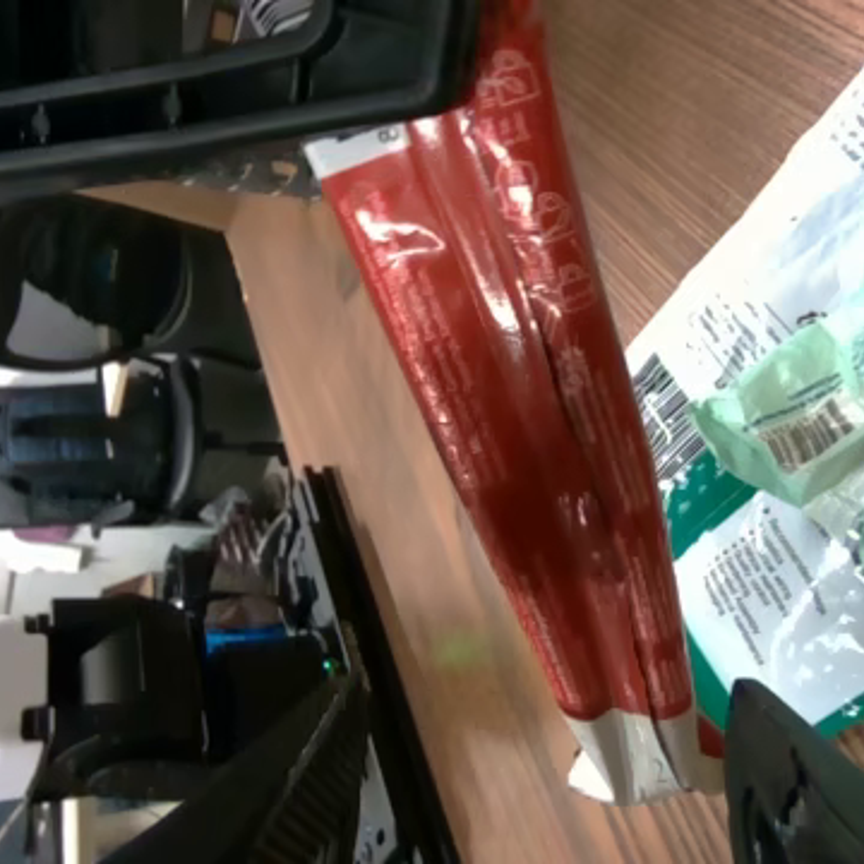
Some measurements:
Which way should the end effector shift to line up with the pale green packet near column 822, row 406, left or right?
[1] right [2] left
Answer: 1
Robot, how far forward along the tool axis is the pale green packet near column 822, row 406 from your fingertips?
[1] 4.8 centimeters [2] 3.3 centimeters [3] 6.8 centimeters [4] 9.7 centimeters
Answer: 4
